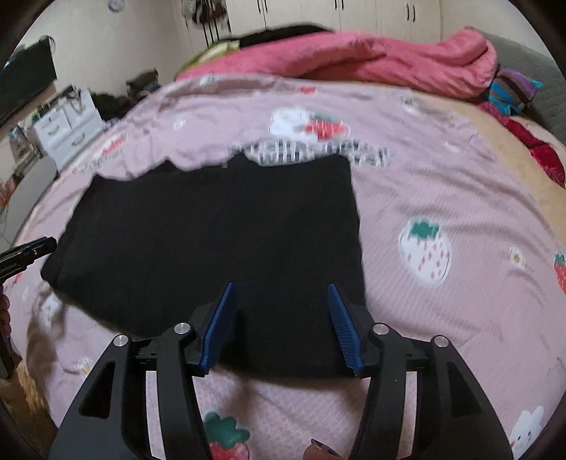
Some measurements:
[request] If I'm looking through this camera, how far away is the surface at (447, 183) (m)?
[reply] The surface at (447, 183) sits about 0.224 m away.
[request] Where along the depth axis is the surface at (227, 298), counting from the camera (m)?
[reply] The camera is 0.111 m from the surface at (227, 298).
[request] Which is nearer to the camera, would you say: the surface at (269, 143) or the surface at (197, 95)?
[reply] The surface at (269, 143), by the look of it.
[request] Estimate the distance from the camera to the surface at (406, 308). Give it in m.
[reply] 0.145 m.
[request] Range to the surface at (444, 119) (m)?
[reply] It's 0.369 m away.
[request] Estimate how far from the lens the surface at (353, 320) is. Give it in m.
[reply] Somewhere near 0.086 m.
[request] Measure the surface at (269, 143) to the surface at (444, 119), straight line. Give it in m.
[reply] About 0.451 m, straight-line.
